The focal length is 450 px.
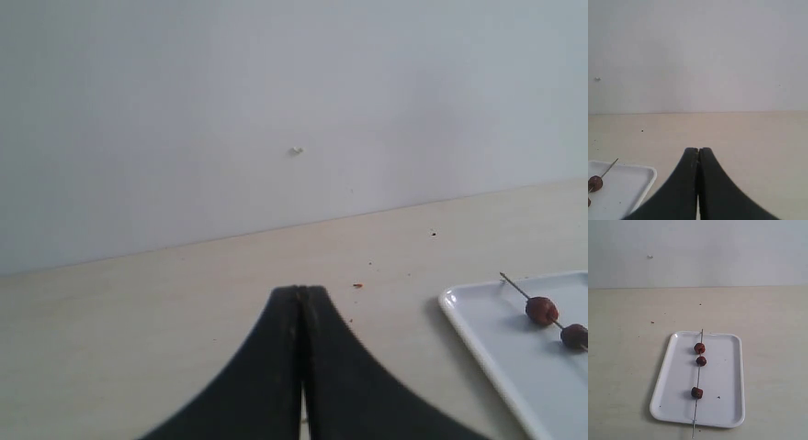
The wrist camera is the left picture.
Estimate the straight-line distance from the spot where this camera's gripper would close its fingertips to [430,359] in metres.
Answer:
0.33

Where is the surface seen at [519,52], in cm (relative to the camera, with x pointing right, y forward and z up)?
(33.3, 67.0, 21.6)

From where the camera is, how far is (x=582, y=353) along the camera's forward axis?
39.5 cm

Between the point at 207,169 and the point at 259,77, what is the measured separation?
0.15 metres

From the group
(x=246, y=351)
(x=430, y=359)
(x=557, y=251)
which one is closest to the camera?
(x=246, y=351)

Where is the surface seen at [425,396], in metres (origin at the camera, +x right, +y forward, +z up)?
(0.108, 0.370, -0.160)

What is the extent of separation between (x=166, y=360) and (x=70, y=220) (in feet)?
0.97

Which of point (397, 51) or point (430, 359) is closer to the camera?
point (430, 359)

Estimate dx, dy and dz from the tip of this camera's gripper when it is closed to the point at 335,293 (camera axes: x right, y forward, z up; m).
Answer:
(0.048, 0.401, -0.077)

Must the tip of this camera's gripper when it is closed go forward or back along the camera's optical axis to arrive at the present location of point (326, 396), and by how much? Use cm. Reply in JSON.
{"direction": "back", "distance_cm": 5.0}

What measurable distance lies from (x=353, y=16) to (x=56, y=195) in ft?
1.53

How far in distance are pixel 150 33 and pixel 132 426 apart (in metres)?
0.43

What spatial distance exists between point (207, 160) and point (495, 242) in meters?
0.40

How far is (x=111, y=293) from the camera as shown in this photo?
0.57m

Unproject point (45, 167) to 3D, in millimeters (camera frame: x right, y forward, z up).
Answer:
(-324, 600, 43)

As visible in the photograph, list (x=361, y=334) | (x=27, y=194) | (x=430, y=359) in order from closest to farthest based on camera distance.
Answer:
(x=430, y=359) < (x=361, y=334) < (x=27, y=194)

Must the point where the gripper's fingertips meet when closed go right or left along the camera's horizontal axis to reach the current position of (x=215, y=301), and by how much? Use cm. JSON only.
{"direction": "left", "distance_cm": 9.2}

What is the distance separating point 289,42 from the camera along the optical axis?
1.961ft

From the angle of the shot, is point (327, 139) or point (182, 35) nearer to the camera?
point (182, 35)

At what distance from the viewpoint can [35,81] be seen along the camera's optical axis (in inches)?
21.95

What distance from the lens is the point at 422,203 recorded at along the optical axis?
73.9cm

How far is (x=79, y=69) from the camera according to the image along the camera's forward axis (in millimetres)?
561

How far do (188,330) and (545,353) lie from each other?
1.124 ft

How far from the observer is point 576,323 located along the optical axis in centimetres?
40.9

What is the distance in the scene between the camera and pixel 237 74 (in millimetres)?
601

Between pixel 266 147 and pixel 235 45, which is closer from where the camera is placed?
pixel 235 45

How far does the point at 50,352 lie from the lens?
18.72 inches
